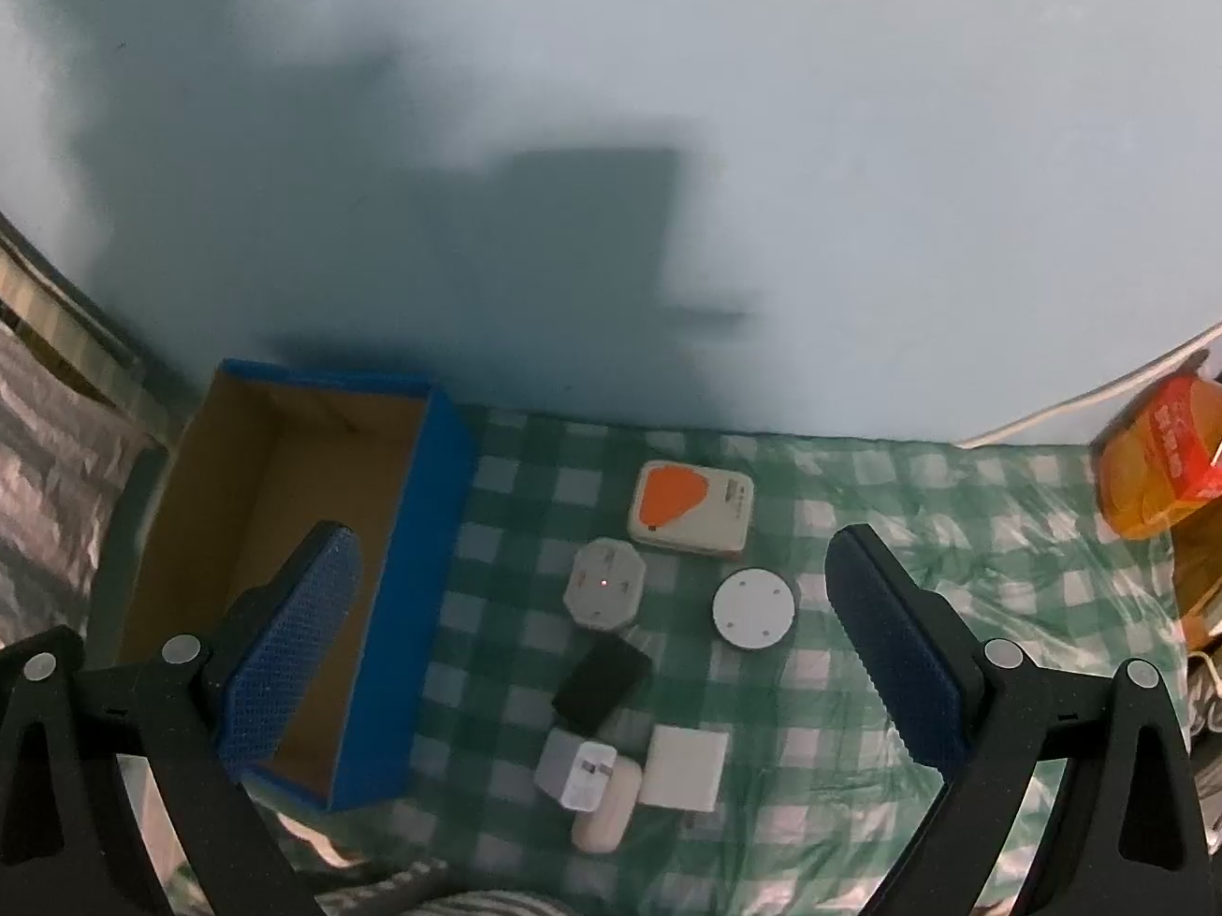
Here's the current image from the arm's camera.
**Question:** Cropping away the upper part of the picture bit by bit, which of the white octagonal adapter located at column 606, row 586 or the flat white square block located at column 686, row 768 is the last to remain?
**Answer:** The flat white square block

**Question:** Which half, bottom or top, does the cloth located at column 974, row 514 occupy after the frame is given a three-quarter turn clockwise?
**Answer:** Top

